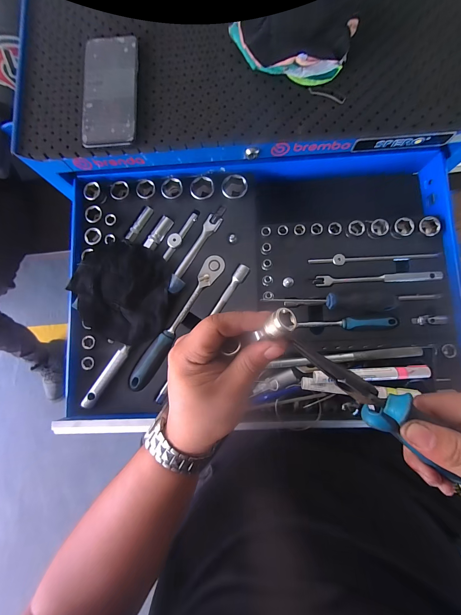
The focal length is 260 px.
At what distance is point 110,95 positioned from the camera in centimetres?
36.2

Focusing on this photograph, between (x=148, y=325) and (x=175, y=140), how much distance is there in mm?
263

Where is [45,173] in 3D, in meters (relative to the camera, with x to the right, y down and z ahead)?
(-0.282, -0.204, 0.403)

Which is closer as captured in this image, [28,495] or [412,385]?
[412,385]

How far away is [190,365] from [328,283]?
0.289 meters

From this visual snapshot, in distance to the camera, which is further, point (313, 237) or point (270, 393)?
point (313, 237)

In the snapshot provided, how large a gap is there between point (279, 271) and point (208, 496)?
0.331 m

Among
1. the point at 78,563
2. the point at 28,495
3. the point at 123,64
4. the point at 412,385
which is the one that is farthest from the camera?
the point at 28,495

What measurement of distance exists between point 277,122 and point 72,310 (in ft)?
1.307

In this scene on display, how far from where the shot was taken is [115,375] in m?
0.403

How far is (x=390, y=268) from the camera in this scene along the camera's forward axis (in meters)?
0.402

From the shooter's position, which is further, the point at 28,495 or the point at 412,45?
the point at 28,495

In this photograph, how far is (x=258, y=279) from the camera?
412 mm

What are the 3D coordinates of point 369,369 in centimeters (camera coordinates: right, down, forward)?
(17.2, 7.6, 32.7)

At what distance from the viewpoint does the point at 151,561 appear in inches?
9.84

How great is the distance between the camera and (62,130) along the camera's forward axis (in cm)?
36.7

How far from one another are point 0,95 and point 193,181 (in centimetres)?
33.2

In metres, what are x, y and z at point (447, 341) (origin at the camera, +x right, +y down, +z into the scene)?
(0.312, 0.049, 0.379)

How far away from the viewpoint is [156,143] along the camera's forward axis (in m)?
0.362

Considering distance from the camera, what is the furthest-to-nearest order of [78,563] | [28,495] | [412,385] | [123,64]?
[28,495]
[123,64]
[412,385]
[78,563]

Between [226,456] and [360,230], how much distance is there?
39.4 centimetres

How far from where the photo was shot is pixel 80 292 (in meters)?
0.408

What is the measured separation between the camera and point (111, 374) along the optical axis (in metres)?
0.400
